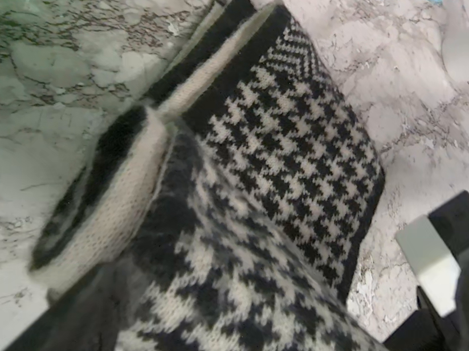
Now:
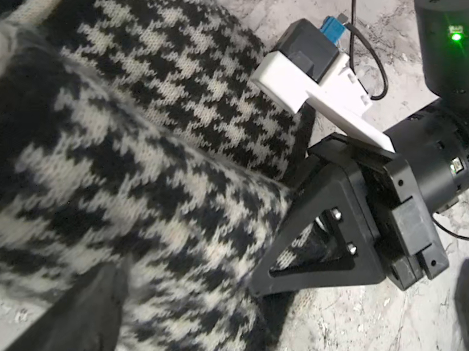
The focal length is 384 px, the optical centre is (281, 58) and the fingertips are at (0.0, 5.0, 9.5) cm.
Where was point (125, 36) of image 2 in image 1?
[267, 97]
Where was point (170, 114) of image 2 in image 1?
[285, 163]
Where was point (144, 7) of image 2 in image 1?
[285, 78]
